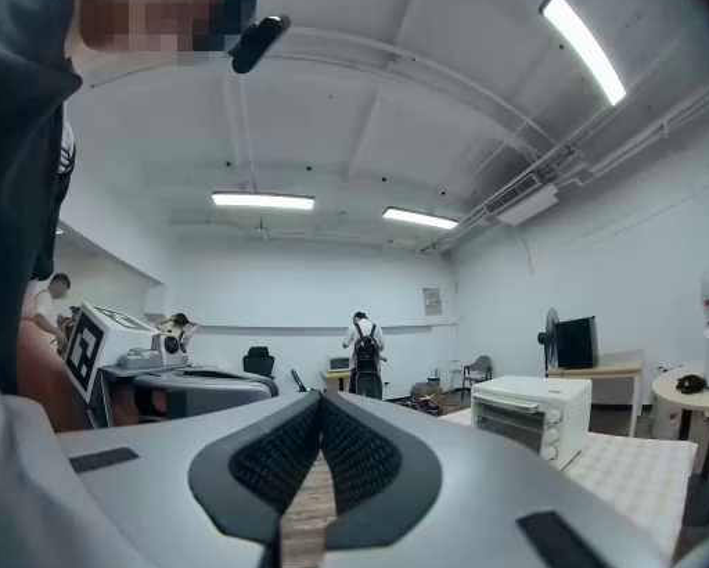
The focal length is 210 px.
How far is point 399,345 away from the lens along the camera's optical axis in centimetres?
384.9

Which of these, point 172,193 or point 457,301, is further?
point 457,301

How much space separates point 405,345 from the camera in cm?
387.9

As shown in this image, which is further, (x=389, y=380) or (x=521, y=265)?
(x=389, y=380)

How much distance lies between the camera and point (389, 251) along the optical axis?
13.763 feet

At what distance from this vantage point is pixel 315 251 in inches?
146.55

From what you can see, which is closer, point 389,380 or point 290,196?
point 290,196

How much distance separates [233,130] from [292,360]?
3.26 m

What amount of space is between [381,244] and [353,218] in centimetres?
86.2

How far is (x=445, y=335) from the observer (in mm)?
4151

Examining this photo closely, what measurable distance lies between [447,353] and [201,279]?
4907 mm

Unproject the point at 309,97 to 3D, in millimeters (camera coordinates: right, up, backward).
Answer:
(-390, 1844, -1644)

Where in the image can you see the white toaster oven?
(532,419)

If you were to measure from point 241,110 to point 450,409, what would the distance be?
4861 mm

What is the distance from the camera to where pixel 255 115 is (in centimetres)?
170.4

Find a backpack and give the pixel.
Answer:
(363, 353)

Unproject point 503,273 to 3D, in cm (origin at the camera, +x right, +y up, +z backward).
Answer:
(262.1, 19.5, -334.4)

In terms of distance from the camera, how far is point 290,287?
3.44 m

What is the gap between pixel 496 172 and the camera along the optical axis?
264.3cm
